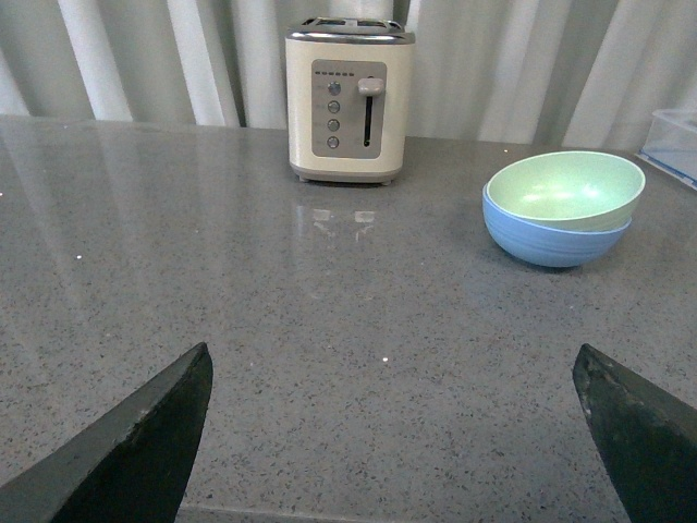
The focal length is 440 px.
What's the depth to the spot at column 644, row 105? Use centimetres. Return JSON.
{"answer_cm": 73.7}
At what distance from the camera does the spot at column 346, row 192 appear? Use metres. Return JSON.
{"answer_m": 0.558}
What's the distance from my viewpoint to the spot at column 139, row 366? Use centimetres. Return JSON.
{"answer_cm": 29.1}
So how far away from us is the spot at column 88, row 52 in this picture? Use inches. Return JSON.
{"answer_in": 28.1}
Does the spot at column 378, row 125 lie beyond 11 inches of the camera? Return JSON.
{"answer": true}
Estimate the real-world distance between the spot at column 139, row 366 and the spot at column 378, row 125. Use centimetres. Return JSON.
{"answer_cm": 37.1}
